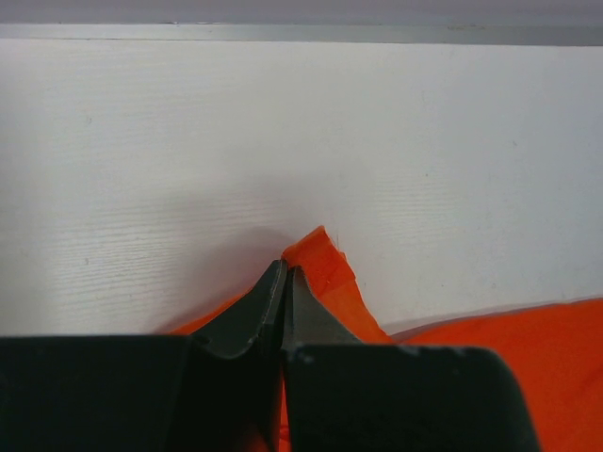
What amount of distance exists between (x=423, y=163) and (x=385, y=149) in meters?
0.04

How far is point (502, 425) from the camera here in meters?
0.03

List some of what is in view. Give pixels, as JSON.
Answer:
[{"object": "orange shirt", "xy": [325, 268]}]

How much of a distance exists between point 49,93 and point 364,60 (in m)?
0.23

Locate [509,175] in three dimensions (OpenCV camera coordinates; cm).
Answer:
(19.1, -5.0, 33.5)

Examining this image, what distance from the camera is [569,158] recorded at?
0.35 meters

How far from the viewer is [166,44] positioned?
0.26 meters

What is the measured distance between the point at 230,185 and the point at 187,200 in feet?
0.10

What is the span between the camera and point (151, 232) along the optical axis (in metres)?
0.25

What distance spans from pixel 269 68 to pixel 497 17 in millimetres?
219

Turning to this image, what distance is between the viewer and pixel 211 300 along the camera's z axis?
26.3cm

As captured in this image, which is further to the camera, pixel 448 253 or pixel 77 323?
pixel 448 253

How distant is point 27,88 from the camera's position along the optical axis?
0.776 ft

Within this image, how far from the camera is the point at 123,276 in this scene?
248 millimetres

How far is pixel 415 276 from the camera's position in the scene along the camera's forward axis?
0.31m

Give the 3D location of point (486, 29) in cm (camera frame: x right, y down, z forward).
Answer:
(17.1, -18.4, 33.5)

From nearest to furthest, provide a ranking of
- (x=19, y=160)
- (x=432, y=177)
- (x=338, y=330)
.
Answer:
(x=338, y=330)
(x=19, y=160)
(x=432, y=177)

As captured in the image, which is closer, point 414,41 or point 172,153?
point 172,153
